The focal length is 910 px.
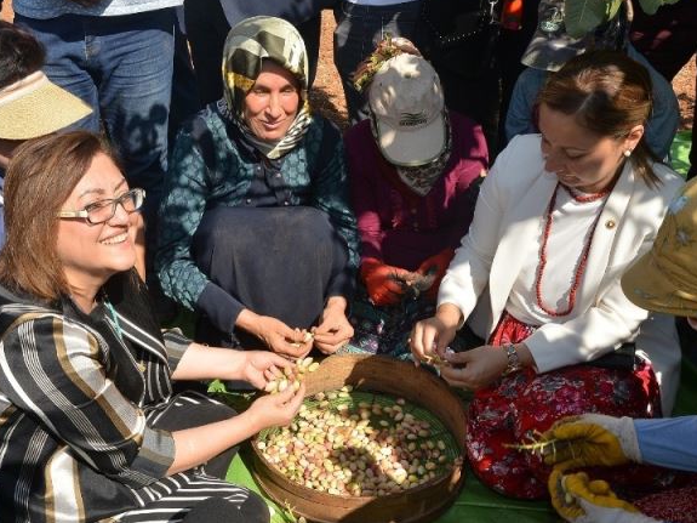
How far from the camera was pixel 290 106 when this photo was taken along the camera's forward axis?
3.26m

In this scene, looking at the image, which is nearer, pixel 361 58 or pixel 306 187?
pixel 306 187

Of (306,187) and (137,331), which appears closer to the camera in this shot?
(137,331)

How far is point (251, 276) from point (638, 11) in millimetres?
2273

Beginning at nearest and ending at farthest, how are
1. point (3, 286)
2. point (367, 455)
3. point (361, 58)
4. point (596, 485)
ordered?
point (3, 286), point (596, 485), point (367, 455), point (361, 58)

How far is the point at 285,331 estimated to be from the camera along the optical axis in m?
3.21

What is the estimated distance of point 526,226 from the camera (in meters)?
3.14

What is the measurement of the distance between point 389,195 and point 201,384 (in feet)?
3.42

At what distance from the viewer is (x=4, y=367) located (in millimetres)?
2148

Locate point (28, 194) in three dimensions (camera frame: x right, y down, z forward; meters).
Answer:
(-0.80, -0.17, 2.25)

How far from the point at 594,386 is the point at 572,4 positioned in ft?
4.10

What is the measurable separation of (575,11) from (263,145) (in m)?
1.37

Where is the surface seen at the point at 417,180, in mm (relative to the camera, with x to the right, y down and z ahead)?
(268, -315, 3530)

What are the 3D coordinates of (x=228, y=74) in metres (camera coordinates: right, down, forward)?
(-0.43, -0.66, 3.22)

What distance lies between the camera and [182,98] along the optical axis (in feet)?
14.5

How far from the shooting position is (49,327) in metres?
2.17

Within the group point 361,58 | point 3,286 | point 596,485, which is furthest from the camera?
point 361,58

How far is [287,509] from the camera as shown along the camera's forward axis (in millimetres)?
2858

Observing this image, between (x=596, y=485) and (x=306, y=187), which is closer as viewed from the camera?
(x=596, y=485)

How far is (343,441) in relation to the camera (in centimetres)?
316

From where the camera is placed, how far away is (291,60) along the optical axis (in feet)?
10.4

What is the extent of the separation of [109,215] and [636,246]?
1694 mm

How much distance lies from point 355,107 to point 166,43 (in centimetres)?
90
